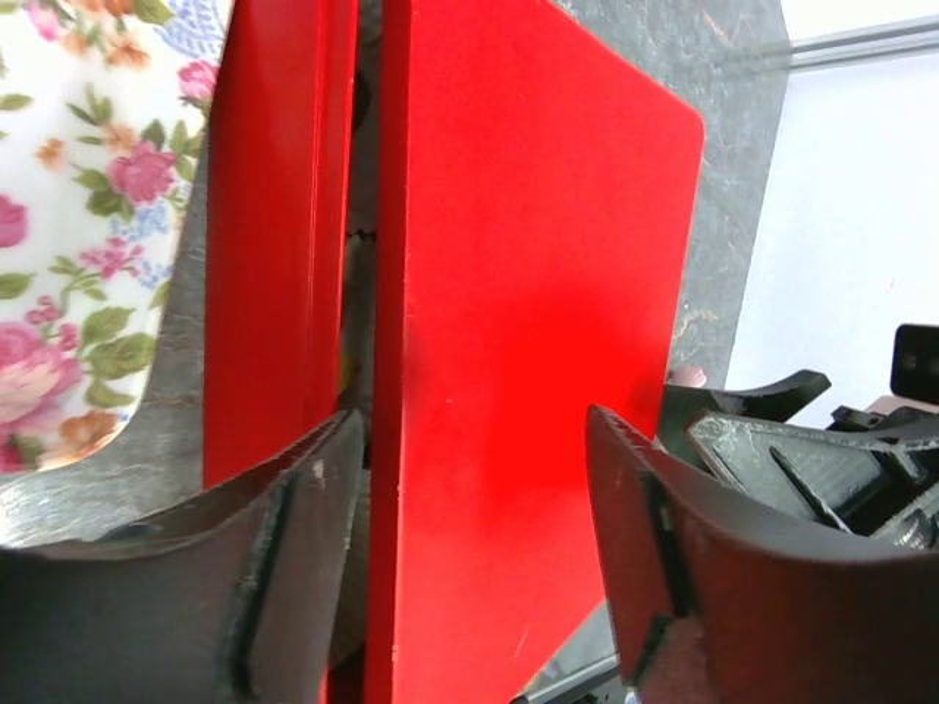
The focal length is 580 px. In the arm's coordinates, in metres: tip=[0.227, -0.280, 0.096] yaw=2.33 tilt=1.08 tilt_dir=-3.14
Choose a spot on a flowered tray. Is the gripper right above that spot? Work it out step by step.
Flowered tray: at (106, 79)
Spot straight below the gripper: (427, 415)
Gap right in the image ≈ -0.047 m
Gap up in the image ≈ 0.089 m
Image right, in the arm's axes = (cos(yaw), sin(yaw)) = (cos(2.33), sin(2.33)) = (-0.688, 0.725)
Image up, in the arm's axes = (-sin(yaw), cos(yaw)) = (-0.725, -0.688)
Move = gap right × image right + gap up × image up = -0.047 × (-0.688, 0.725) + 0.089 × (-0.725, -0.688) = (-0.032, -0.095) m
New position = tip + move = (0.227, -0.280) + (-0.032, -0.095) = (0.195, -0.375) m
Length of the move = √((-0.032)² + (-0.095)²) = 0.100 m
Lined up (within 0.02 m)? 0.100 ≥ 0.02, so no
